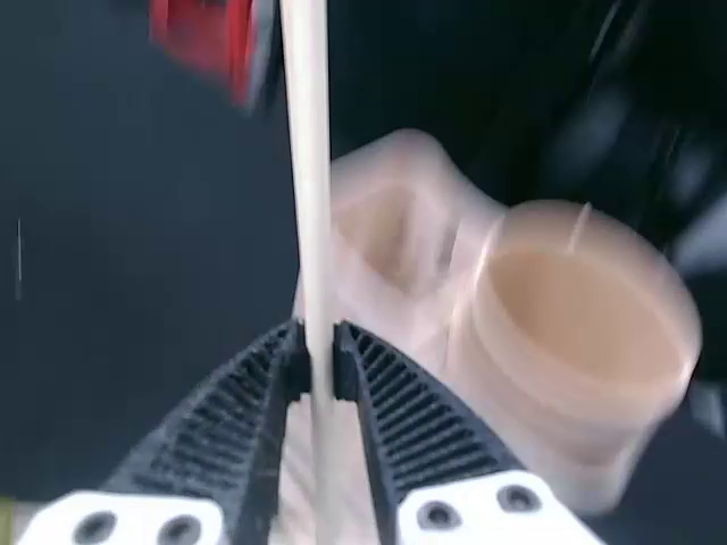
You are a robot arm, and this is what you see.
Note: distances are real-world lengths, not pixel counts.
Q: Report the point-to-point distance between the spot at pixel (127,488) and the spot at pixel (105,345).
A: approx. 26.5 cm
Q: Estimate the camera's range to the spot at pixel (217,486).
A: approx. 8.3 cm
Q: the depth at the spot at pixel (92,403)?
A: approx. 29.2 cm
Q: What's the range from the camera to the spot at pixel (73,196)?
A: approx. 39.5 cm
